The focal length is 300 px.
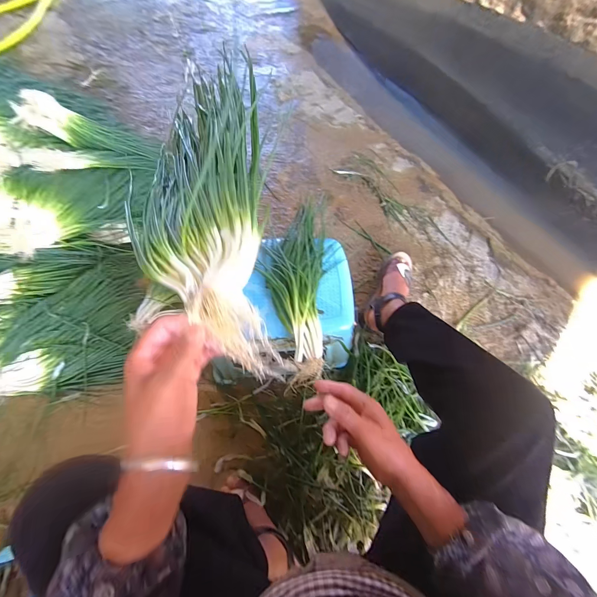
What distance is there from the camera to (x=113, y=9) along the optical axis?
1.644m

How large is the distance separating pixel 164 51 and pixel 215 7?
0.552 m

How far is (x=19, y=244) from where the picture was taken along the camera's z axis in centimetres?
71.8

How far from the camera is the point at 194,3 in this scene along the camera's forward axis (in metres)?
1.710

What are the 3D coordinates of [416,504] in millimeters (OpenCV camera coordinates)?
(127, 223, 322)

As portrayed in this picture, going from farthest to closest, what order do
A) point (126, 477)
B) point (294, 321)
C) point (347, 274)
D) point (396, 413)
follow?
1. point (396, 413)
2. point (347, 274)
3. point (294, 321)
4. point (126, 477)

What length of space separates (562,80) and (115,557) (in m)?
1.773

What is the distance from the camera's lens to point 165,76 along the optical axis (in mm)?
1362

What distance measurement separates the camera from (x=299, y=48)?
1.563m

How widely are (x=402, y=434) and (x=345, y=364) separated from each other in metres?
0.189

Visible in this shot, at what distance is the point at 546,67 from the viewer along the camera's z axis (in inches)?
46.32

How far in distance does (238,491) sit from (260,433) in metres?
0.119

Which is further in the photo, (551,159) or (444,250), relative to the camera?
(551,159)

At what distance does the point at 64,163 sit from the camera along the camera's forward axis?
77.3 cm

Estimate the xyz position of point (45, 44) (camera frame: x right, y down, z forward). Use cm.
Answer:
(-124.4, -125.1, 146.7)

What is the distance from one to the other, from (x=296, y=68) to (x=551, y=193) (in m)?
1.239

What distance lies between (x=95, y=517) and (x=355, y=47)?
2.167 m

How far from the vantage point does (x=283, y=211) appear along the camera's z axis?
1.001m

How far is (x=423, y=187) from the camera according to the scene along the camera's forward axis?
108.5 cm

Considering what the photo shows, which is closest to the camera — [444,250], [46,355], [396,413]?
[396,413]

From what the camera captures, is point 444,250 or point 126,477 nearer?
point 126,477

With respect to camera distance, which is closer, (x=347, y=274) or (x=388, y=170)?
(x=347, y=274)

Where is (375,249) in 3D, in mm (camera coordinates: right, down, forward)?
(238, -152, 924)
